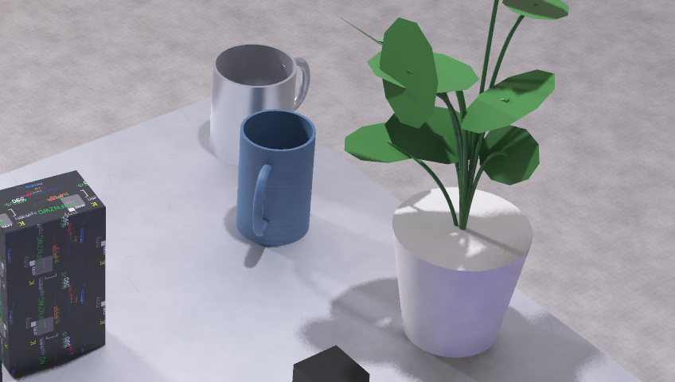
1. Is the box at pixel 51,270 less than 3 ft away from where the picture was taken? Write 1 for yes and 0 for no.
0
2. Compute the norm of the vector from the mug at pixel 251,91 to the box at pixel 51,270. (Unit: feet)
Approximately 1.2 ft
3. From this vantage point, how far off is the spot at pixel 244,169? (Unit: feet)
Approximately 6.7 ft
